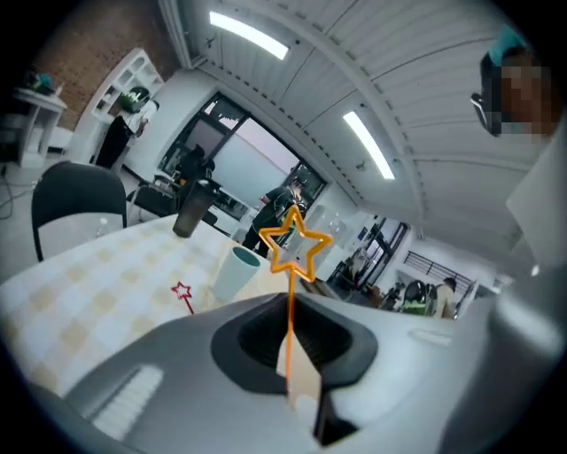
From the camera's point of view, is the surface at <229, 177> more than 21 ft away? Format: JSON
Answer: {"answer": false}
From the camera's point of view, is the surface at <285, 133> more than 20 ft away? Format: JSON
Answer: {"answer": false}
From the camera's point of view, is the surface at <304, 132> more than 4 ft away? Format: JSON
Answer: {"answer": true}
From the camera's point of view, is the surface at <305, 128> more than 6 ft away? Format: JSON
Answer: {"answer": true}
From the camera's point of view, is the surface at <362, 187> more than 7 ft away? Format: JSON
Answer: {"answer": true}
